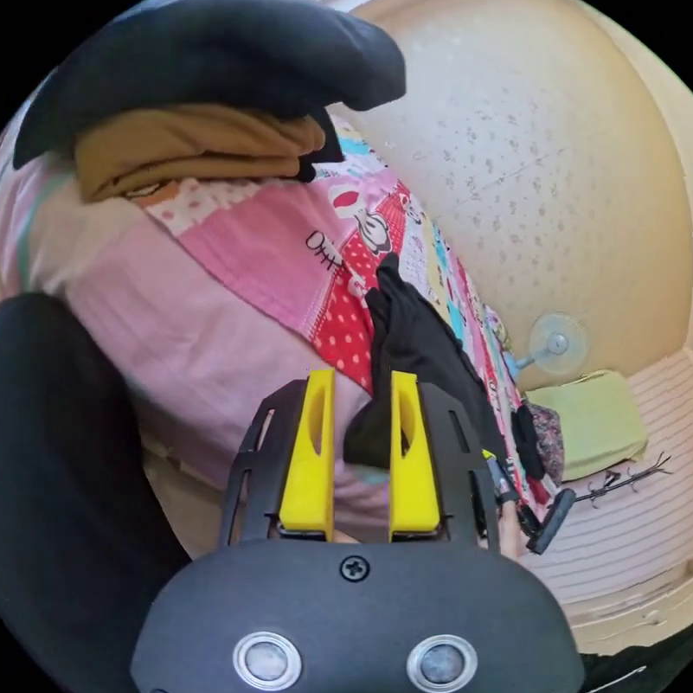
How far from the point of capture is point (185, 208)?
13.7 cm

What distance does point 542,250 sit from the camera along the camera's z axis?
131.3 centimetres

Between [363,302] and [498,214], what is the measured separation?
1.627 meters

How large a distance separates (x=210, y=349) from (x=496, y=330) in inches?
70.21

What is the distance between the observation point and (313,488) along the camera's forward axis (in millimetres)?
65

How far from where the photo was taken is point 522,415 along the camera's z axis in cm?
86.5

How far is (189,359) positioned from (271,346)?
53 mm

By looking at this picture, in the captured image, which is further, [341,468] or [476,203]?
[476,203]

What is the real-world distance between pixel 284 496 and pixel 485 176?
1.775 metres

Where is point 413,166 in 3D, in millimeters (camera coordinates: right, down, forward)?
(382, -1111, 1247)

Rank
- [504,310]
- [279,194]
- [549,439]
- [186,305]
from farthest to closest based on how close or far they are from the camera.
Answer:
[504,310]
[549,439]
[279,194]
[186,305]

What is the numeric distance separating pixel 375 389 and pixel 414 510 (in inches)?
6.20

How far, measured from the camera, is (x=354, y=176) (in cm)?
57.2

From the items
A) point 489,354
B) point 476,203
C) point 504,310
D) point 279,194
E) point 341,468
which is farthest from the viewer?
point 504,310

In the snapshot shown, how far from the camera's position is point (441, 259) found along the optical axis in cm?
103.8

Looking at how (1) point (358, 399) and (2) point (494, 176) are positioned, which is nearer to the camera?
(1) point (358, 399)

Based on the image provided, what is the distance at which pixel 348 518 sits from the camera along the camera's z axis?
21.5 cm

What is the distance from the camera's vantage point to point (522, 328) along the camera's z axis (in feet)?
5.720

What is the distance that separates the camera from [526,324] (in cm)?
170.4

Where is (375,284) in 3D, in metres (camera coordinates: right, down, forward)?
(0.040, -0.087, 0.334)

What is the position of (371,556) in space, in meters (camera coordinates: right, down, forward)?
(0.005, 0.047, 0.042)

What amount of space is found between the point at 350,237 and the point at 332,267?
143mm
